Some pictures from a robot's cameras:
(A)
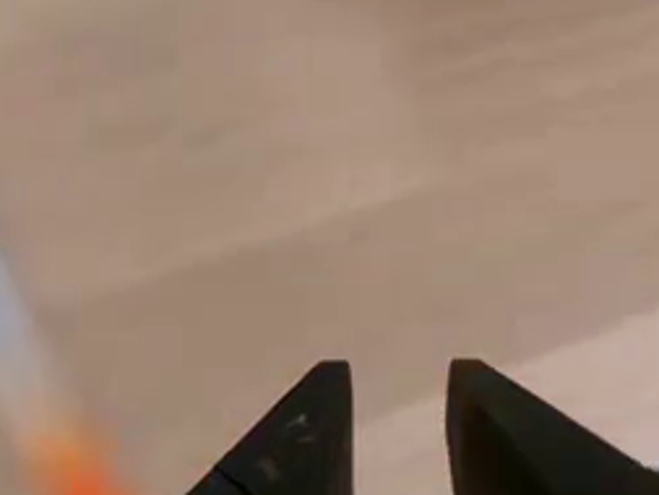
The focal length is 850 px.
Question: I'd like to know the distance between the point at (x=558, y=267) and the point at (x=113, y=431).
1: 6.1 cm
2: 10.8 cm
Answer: 2

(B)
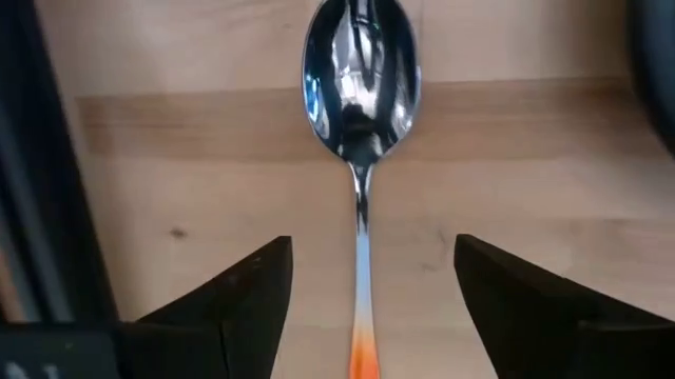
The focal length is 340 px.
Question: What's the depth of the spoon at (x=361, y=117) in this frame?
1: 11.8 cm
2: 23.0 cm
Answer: 1

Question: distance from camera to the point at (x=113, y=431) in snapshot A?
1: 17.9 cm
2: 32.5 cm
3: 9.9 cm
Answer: 1

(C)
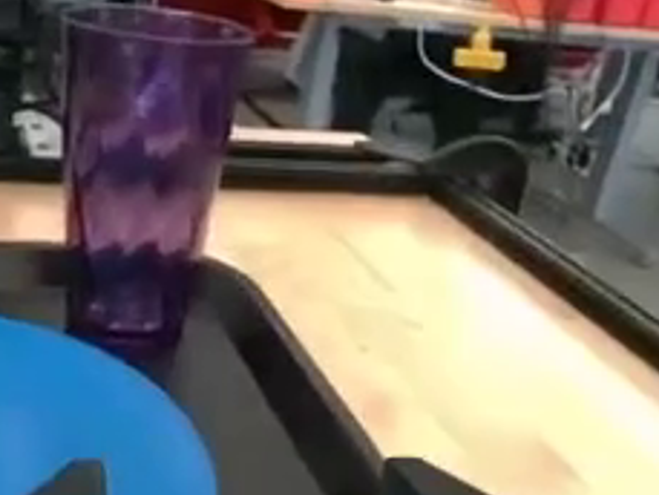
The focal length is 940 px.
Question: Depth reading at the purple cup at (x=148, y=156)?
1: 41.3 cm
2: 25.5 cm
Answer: 1

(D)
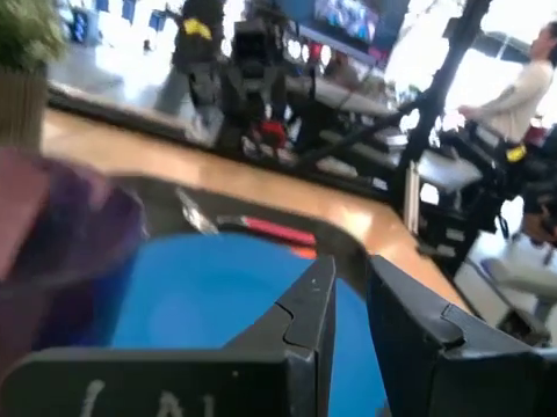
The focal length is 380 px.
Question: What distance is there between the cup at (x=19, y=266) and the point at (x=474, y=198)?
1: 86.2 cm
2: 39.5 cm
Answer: 1

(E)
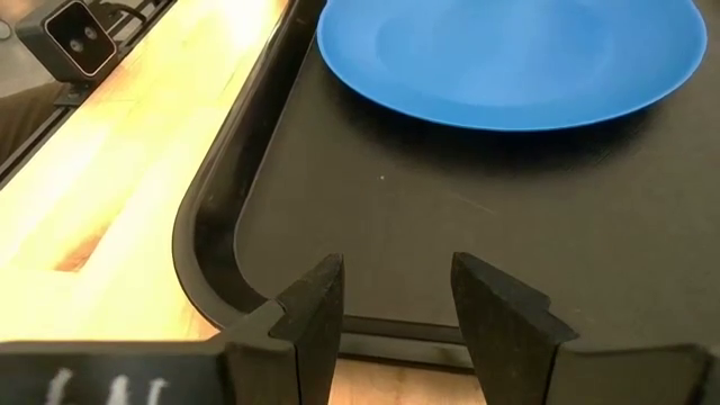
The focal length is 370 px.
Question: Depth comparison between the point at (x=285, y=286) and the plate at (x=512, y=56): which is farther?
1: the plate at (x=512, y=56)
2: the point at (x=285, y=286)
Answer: 1

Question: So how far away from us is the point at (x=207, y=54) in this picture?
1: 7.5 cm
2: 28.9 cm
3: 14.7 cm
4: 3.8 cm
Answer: 2

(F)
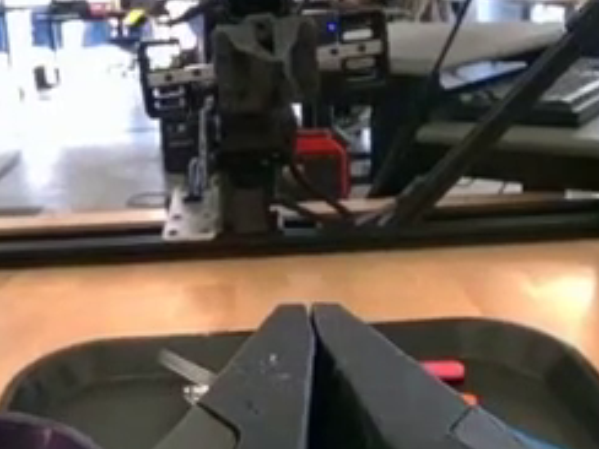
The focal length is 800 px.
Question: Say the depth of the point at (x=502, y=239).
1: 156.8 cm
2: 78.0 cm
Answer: 2

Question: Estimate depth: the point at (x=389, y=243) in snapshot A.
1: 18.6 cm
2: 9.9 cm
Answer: 1

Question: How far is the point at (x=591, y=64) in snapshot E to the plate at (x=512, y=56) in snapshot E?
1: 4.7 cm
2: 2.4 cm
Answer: 1

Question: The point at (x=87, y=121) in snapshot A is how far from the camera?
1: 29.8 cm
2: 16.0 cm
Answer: 2

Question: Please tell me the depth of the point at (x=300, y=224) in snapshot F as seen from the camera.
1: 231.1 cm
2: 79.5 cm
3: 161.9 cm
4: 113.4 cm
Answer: 2

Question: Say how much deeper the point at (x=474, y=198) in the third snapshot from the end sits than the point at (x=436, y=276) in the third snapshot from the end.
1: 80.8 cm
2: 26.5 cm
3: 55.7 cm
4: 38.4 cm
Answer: 2

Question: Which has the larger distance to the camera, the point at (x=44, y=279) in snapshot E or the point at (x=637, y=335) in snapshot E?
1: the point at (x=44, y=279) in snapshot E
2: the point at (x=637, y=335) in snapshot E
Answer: 1

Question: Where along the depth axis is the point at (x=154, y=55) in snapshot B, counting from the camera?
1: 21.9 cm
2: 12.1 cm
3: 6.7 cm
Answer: 2

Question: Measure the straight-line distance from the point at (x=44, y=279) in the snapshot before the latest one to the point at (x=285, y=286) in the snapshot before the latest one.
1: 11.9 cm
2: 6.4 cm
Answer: 1

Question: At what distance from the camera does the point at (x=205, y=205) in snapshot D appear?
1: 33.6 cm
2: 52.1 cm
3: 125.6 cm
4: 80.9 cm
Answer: 2

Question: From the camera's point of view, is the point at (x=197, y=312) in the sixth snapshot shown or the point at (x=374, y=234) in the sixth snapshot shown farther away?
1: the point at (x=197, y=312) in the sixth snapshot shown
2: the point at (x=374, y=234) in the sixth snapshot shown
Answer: 2

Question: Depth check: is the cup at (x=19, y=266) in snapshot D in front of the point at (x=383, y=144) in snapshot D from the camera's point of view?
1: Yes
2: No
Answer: 1

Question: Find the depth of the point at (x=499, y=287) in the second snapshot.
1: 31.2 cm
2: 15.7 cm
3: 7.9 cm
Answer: 3

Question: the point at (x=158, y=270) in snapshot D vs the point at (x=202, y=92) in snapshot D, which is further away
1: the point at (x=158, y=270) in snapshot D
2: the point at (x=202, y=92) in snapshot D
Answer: 2

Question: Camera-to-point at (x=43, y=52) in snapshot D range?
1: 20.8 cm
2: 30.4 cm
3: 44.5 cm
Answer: 3

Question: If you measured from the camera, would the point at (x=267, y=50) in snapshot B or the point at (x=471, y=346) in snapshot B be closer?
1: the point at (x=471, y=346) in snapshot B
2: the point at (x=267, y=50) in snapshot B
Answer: 2

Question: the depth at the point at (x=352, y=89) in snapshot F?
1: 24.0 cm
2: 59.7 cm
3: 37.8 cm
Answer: 2

